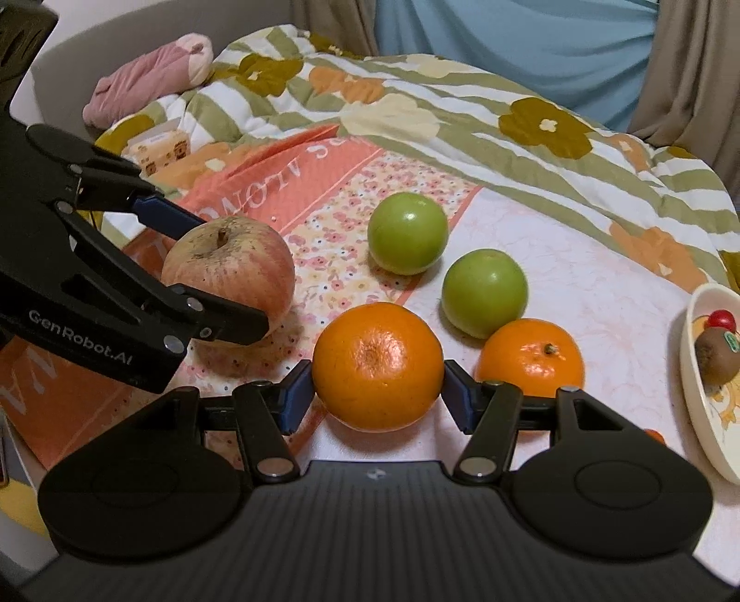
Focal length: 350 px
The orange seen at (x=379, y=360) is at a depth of 0.120 m.
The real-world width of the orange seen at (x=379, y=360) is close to 0.050 m.
